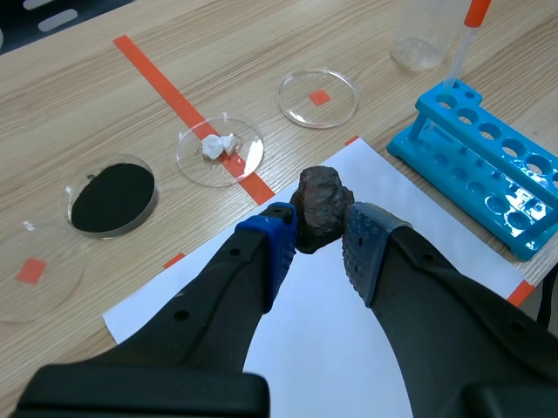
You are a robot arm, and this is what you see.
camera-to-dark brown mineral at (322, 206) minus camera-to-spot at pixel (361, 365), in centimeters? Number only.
-12.5

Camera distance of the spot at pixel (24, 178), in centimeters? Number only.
33.9

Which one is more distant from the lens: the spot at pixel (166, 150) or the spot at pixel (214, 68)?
spot at pixel (214, 68)

